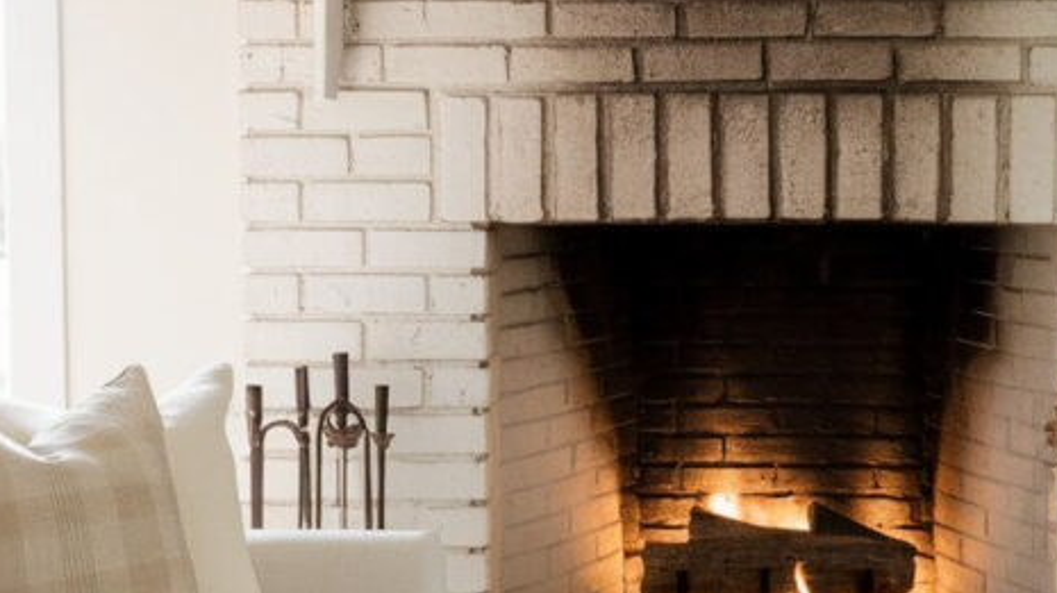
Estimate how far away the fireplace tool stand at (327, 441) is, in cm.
379.1
